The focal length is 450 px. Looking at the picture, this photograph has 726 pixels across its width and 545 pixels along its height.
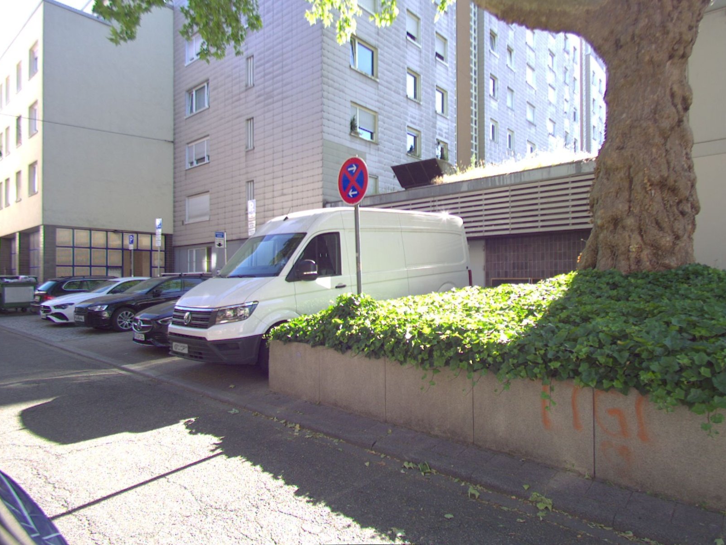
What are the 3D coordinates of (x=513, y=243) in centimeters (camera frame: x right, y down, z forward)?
(447, -83, 1328)

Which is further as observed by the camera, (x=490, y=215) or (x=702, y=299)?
(x=490, y=215)

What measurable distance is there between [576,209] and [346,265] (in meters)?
6.97

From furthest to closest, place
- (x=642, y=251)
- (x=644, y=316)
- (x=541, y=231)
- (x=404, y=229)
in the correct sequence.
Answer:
(x=541, y=231)
(x=404, y=229)
(x=642, y=251)
(x=644, y=316)

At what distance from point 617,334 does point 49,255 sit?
24.0 meters

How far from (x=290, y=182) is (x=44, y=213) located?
11.8 metres

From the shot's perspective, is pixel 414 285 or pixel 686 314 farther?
pixel 414 285

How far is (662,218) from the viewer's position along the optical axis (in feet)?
20.1

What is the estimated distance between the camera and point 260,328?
626cm

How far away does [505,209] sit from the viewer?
12.6m

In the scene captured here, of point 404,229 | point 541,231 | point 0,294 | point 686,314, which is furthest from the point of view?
point 0,294

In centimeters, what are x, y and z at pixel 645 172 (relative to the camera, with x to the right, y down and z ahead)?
(388, -134, 612)

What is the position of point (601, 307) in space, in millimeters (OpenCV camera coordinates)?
(2382, 335, 4449)

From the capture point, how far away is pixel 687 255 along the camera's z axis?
627 cm

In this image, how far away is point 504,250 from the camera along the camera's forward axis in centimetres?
1349

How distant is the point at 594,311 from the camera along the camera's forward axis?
4.40 m

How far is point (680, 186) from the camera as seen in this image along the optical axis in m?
6.08

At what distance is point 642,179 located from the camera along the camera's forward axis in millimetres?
6202

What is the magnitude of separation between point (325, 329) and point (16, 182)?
2625 centimetres

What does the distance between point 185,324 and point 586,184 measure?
9756 mm

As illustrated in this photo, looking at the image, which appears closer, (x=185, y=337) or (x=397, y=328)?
(x=397, y=328)

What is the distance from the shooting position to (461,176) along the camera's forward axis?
1423 centimetres

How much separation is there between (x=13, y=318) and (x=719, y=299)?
68.8 ft
